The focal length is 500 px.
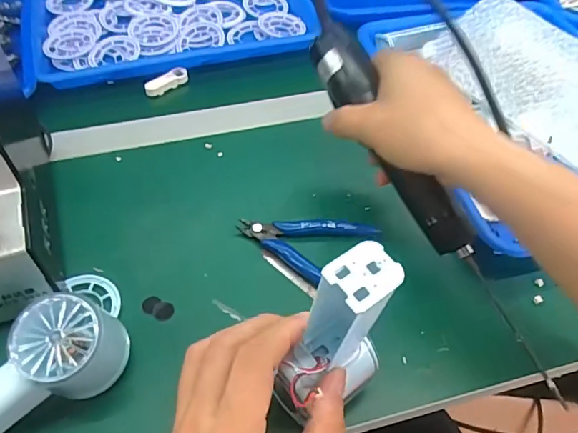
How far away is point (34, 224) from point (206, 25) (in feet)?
1.17

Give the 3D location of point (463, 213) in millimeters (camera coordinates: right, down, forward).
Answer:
(131, -2, 372)

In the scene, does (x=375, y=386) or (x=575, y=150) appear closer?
(x=375, y=386)

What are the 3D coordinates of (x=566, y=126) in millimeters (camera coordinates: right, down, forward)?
(250, -82, 449)

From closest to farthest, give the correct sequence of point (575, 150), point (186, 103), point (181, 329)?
point (181, 329), point (575, 150), point (186, 103)

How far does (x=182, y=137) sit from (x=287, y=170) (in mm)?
112

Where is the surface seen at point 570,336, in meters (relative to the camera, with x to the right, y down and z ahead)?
(0.211, 0.090, 0.373)

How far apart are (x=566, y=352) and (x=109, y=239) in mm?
371

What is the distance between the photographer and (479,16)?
1.733 feet

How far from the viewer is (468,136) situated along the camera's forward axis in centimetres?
30.7

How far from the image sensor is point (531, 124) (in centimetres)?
45.8

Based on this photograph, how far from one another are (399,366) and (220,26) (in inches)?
17.45

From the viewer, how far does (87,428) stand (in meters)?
0.33

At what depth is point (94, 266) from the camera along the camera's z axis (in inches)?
15.76

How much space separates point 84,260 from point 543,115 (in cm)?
42.5

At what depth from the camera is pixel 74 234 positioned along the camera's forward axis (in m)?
0.42

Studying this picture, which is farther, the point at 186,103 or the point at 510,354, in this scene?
the point at 186,103

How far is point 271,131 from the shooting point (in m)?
0.50

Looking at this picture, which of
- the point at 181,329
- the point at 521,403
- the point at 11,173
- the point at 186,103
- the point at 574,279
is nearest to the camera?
the point at 574,279

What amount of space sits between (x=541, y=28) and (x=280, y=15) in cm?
29.9

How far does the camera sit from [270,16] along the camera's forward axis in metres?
0.62

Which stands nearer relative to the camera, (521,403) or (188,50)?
(188,50)

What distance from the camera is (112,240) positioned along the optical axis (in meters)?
0.42
